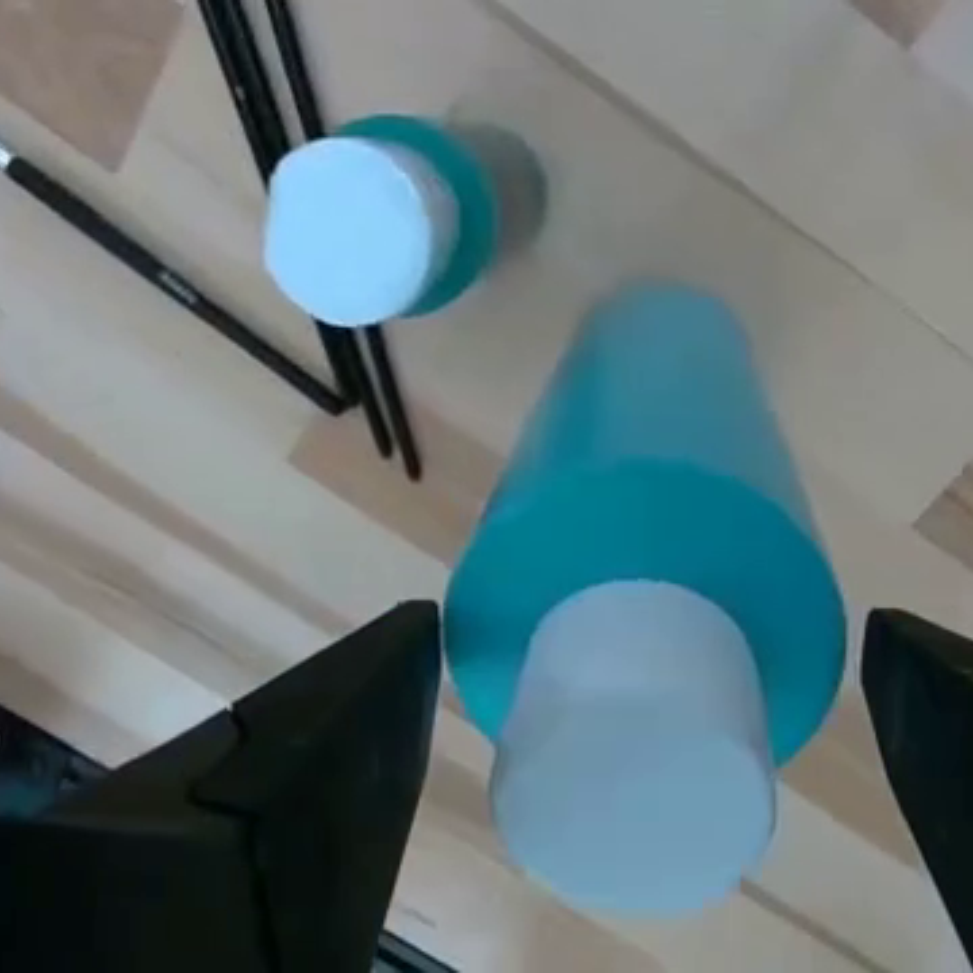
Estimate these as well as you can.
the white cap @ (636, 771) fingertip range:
0.031 metres
